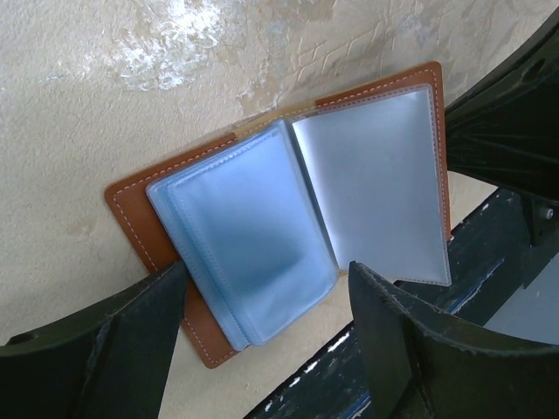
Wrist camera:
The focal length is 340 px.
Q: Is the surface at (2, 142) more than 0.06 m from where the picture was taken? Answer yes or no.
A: yes
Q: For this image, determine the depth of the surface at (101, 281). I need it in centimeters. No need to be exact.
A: Depth: 14 cm.
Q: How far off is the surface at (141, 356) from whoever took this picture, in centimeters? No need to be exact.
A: Estimated at 10 cm.
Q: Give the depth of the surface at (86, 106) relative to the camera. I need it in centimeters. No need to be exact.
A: I'd say 12 cm.
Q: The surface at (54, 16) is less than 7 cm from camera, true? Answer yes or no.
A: no
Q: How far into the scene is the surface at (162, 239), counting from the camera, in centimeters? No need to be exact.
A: Its depth is about 14 cm.
